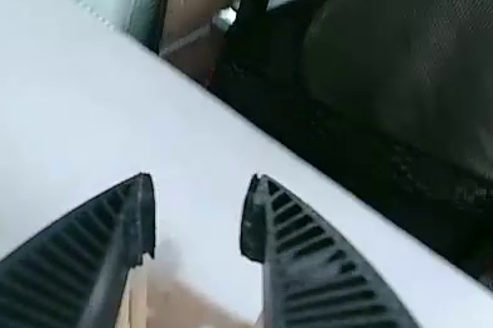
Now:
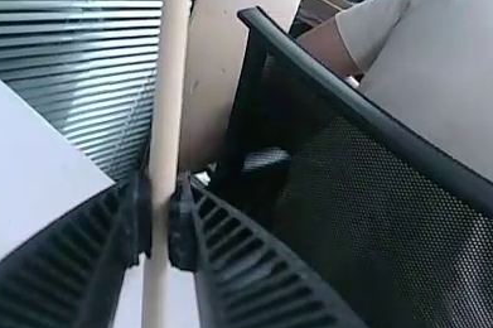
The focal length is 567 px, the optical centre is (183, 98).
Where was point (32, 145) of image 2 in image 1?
[27, 7]
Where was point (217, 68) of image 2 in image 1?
out of view
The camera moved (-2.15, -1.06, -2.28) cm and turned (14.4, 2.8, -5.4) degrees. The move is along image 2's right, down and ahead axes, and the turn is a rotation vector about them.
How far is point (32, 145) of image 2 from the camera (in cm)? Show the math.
Same point in image 1: (27, 7)
Lens distortion: small
With the camera's turn undone = (27, 7) rotated by (-14.4, -2.8, 5.4) degrees = (1, 134)
Shift in x = 1 - 32 = -31 px
Pixels from centre = 1 - 183 = -182 px
Depth = (focal length * move right - pixels from centre * move ahead) / shift = (567 * (-2.15) - (-182) * (-2.28)) / (-31) = (-1219.05 - 414.96) / (-31) = -1634.01 / (-31) = 52.7 cm
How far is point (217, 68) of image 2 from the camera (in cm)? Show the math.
Same point in image 1: out of view, so can't triangulate
Depth by eye ≈ 118.4 cm
